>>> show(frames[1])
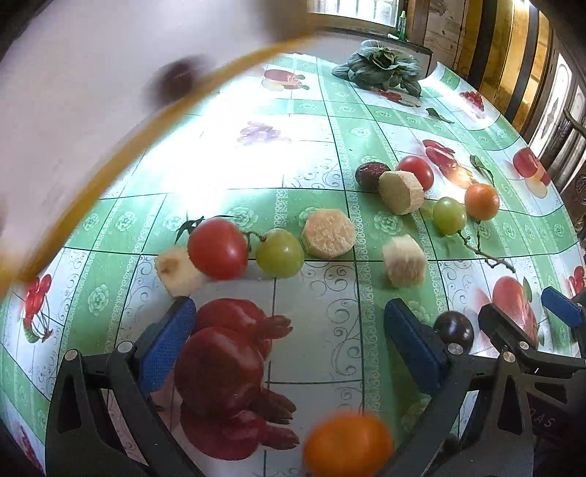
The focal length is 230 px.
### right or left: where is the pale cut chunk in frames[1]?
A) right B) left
B

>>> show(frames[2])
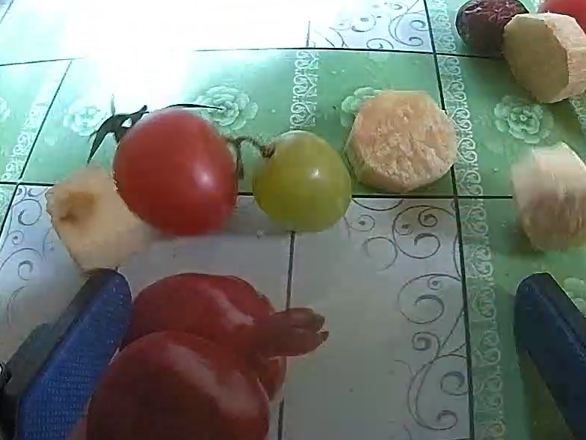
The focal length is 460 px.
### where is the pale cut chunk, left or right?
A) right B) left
B

